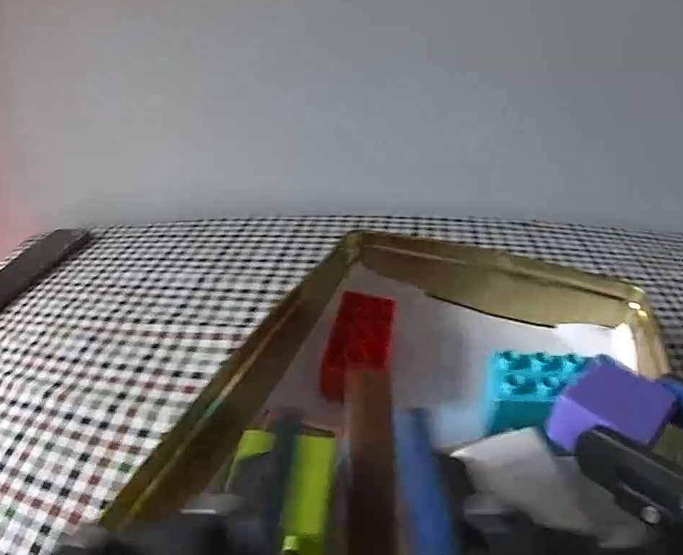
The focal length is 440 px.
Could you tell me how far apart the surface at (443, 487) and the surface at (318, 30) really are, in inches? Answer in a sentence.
Measured point to point, the surface at (443, 487) and the surface at (318, 30) are 16 inches apart.

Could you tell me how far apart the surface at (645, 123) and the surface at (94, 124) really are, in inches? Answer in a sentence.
Measured point to point, the surface at (645, 123) and the surface at (94, 124) are 24 inches apart.

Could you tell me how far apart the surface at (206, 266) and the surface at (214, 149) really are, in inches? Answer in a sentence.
Measured point to point, the surface at (206, 266) and the surface at (214, 149) are 6 inches apart.

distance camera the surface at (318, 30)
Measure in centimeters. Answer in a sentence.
The range from the camera to the surface at (318, 30) is 37 centimeters.

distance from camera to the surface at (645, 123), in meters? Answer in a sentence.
Looking through the camera, the surface at (645, 123) is about 0.37 meters away.

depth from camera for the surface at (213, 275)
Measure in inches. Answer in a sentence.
The camera sees the surface at (213, 275) at a depth of 14 inches.

